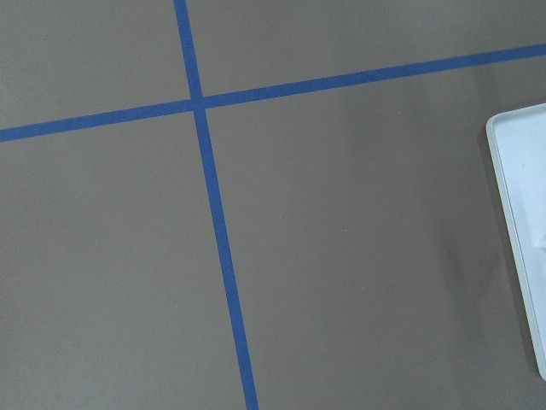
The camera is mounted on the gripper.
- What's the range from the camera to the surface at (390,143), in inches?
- 13.4 inches
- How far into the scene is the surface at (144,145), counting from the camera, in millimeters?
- 327 millimeters
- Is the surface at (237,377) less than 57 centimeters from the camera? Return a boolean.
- true
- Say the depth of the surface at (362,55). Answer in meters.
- 0.339 meters
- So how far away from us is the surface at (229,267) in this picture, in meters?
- 0.331 meters
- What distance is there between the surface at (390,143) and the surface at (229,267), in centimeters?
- 17.3 centimeters
